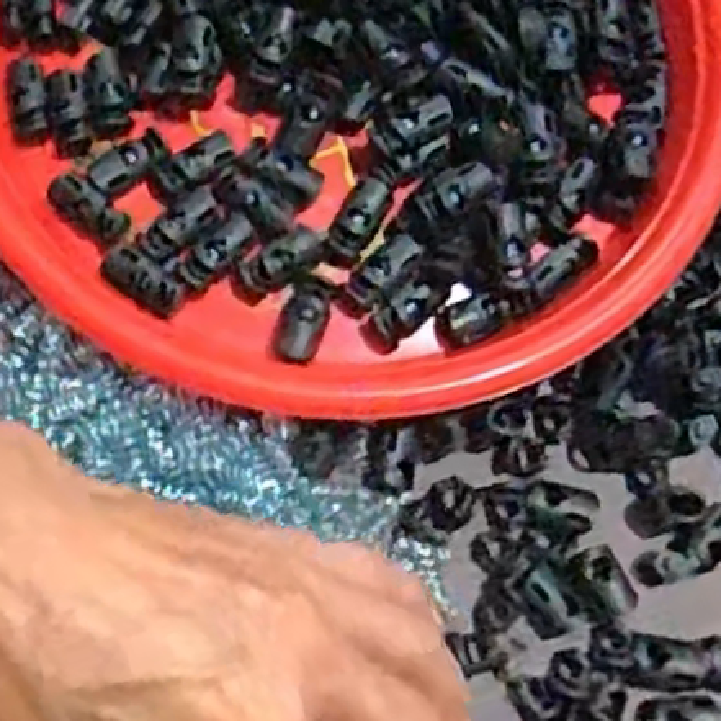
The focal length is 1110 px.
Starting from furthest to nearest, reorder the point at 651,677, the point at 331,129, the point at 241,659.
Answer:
the point at 331,129 → the point at 651,677 → the point at 241,659

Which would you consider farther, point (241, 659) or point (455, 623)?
point (455, 623)

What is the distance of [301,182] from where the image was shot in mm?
348

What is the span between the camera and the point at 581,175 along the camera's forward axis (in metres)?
0.361

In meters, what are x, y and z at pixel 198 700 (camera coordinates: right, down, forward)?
(-0.033, 0.069, 0.231)

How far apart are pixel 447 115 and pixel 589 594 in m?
0.151

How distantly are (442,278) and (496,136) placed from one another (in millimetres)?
50

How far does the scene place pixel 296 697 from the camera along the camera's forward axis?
0.790ft

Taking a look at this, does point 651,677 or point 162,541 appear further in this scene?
point 651,677

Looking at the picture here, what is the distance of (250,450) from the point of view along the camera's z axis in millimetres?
320

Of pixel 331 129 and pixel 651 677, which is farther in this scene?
pixel 331 129

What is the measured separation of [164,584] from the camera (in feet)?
0.794

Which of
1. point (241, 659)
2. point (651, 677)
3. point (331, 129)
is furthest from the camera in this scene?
point (331, 129)

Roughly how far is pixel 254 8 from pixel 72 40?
0.063 metres

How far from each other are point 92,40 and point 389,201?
11.4cm

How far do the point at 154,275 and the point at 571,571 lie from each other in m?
0.152

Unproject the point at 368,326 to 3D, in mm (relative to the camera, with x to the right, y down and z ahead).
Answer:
(2, -11, 347)

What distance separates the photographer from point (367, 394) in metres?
0.321

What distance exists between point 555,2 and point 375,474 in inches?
6.59

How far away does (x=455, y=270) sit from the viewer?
347mm

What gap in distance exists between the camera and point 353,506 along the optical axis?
0.330 m

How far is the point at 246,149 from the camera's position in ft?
1.150

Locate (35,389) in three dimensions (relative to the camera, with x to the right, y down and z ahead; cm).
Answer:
(-9.7, 0.9, 32.5)
